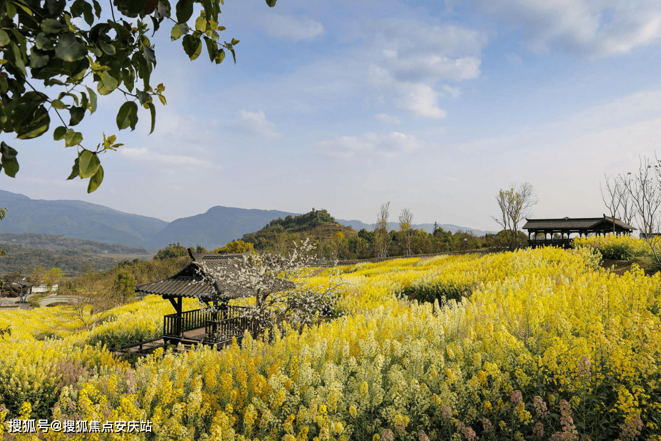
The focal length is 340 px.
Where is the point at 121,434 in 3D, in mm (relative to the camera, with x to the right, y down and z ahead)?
(-1907, 1952, 3111)

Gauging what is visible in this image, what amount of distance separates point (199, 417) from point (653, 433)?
13.1ft

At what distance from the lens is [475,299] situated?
7.78 metres

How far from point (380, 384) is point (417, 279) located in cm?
961

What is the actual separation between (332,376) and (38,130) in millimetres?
3239

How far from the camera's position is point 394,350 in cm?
449

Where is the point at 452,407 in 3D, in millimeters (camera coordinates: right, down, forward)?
(1108, 1692, 3096)

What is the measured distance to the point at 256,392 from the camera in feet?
11.8

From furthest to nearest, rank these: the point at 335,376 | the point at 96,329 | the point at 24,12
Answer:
the point at 96,329 → the point at 335,376 → the point at 24,12

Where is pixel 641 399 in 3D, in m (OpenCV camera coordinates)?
(2.89, 1.66, 3.17)

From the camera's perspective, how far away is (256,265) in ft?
30.7

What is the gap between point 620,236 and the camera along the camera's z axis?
15.1 meters

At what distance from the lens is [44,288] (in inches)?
2653

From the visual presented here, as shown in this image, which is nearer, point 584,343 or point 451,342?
point 584,343

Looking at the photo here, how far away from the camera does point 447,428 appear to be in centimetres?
313

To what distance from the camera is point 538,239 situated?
111ft

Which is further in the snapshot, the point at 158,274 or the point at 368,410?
the point at 158,274

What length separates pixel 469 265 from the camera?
1331 centimetres

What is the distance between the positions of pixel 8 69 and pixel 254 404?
3.27 metres

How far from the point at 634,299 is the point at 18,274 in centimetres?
6104

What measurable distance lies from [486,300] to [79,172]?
7110 millimetres

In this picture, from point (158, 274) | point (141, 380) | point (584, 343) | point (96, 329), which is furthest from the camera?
point (158, 274)

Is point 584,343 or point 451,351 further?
point 451,351
